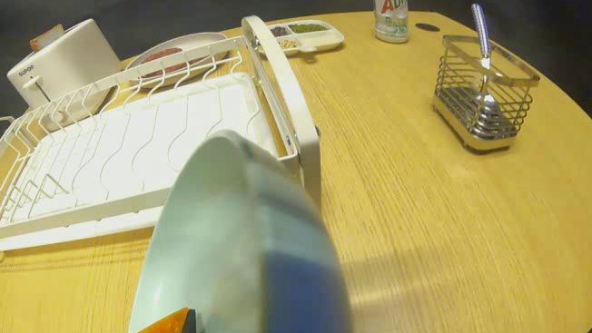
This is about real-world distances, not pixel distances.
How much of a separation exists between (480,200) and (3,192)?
0.655 m

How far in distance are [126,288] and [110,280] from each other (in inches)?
0.83

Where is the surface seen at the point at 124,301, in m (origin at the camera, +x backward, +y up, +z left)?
(-0.189, -0.127, 0.136)

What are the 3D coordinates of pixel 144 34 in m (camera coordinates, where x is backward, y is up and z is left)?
(-0.631, 0.412, 0.364)

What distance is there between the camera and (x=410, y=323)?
16.7 cm

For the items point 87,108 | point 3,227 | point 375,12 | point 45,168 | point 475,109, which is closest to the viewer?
point 3,227

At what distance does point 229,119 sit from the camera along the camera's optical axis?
1.129 feet

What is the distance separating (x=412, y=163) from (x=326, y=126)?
103 mm

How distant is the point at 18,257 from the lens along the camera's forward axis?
8.85 inches

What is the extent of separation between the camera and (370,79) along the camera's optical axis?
38.9 cm

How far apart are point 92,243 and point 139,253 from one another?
6.6cm

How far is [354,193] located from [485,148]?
6.22 inches

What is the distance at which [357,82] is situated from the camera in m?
0.386

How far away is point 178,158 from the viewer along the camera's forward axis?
309 mm

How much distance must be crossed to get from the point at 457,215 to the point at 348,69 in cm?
28.3

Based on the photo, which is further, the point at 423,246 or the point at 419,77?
the point at 419,77

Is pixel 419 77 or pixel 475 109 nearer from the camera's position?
pixel 475 109

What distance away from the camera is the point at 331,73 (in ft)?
1.330

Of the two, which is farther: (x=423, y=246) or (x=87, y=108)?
(x=87, y=108)

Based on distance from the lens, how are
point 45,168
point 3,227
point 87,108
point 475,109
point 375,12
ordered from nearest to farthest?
point 3,227, point 475,109, point 45,168, point 87,108, point 375,12

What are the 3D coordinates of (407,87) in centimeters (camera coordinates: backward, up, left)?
(-36.9, 12.2, -15.3)

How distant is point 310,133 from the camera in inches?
6.68

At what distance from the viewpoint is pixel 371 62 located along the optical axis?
0.426 meters
